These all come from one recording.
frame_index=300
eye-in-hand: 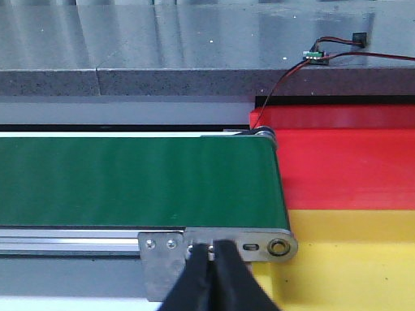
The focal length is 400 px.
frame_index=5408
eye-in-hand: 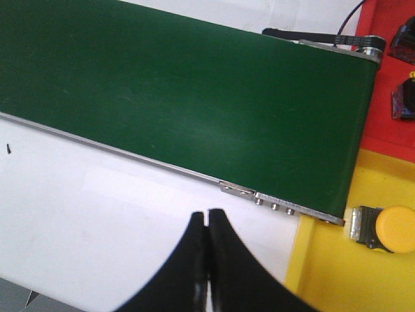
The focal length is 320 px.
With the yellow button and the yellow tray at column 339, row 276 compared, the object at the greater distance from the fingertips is the yellow tray.
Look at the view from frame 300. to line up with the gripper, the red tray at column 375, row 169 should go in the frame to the left.
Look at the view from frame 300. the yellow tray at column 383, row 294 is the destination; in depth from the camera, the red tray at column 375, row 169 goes closer
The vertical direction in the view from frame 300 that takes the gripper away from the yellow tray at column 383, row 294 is up.
